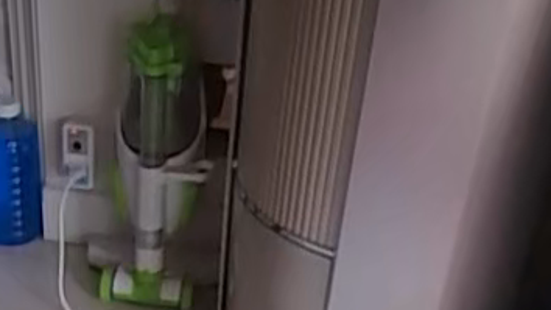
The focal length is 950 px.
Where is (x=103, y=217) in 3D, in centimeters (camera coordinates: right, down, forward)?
(-25.7, 9.3, 139.9)

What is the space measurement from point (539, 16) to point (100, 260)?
751 millimetres

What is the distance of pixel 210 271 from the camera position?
4.522 ft

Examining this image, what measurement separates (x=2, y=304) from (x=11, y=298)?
16 mm

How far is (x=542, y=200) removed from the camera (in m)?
1.111

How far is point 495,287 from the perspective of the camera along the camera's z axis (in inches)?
44.76

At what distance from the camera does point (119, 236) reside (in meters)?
1.397

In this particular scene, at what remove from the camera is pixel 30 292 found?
136.2 centimetres

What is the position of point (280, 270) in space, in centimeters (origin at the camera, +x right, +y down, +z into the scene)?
(0.7, 14.9, 123.2)

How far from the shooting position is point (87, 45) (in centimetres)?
133.1

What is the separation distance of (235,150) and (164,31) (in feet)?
0.605

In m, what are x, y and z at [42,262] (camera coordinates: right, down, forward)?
(-0.347, 0.160, 1.387)

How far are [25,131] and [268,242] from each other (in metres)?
0.376

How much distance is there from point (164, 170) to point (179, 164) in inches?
1.12

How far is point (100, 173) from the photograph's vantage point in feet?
4.459

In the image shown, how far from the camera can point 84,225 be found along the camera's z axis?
1391 millimetres

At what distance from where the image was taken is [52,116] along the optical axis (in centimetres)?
138.6
